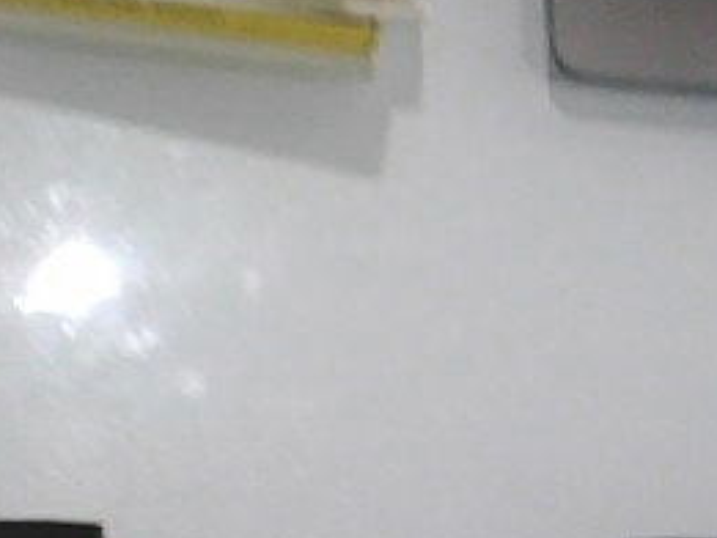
The depth of the spot at (204, 259) is 41 centimetres.
The z-distance from the camera to the spot at (443, 31) is 46 centimetres.
The estimated depth of the spot at (668, 338) from the camera is 42 centimetres.
